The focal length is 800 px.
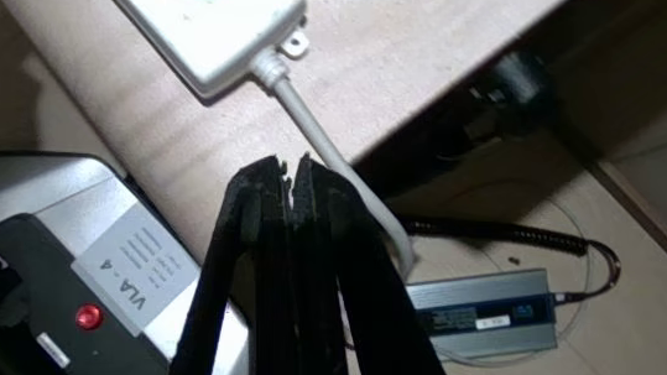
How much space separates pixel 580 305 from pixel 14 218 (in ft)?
2.242

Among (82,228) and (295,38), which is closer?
(295,38)

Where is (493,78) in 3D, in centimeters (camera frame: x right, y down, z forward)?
(6.1, -4.3, 33.2)

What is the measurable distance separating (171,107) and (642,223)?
0.859 meters

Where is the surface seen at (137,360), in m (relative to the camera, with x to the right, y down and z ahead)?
(-0.191, 0.167, 0.752)

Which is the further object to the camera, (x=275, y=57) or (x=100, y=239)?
(x=100, y=239)

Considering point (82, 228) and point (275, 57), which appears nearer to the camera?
point (275, 57)

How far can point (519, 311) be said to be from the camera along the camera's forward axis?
0.981 m

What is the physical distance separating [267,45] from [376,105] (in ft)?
0.152

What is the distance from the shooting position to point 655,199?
962 mm

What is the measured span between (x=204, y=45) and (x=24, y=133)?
2.745 feet

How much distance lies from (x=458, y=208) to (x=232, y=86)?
77.3cm

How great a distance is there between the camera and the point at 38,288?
2.448 ft

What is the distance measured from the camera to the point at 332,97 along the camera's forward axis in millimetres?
301

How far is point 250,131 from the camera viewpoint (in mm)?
297

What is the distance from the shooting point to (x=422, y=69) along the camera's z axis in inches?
12.06

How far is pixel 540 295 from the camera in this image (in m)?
0.991

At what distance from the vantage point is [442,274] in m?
1.035

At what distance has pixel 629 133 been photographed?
0.903 meters

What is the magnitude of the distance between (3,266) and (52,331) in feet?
0.266

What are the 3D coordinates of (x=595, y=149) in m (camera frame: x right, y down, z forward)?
(0.301, -0.045, 0.998)
